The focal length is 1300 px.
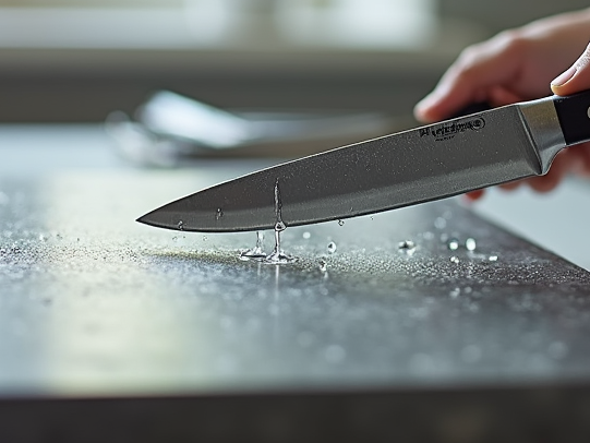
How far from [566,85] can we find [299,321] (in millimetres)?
211

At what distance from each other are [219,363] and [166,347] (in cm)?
3

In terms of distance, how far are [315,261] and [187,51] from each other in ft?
4.57

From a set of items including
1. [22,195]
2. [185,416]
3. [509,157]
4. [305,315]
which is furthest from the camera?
[22,195]

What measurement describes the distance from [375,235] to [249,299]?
0.21 m

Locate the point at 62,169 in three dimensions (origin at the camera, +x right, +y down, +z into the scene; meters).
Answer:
(-0.22, -0.05, 1.25)

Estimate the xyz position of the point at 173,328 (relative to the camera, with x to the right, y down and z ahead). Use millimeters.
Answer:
(-50, 44, 550)

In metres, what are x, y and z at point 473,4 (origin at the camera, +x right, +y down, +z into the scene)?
(0.30, -0.36, 2.14)

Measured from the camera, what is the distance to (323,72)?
2.11 m

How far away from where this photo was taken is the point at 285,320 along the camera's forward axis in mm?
571

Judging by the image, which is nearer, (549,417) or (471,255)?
(549,417)

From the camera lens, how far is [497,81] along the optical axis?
971 millimetres

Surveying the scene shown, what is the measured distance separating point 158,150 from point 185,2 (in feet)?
4.43

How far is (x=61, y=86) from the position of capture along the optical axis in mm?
2111

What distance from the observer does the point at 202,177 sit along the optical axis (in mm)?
1073

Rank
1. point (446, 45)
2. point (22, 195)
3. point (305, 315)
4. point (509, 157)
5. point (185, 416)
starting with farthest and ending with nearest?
point (446, 45)
point (22, 195)
point (509, 157)
point (305, 315)
point (185, 416)

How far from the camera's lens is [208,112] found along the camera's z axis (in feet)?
4.60

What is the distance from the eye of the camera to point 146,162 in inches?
49.8

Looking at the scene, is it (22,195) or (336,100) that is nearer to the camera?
(22,195)

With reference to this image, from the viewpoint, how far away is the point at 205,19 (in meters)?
2.36

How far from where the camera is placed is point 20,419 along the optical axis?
0.48 m

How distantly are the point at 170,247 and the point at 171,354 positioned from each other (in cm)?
23

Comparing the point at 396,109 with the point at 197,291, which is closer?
the point at 197,291
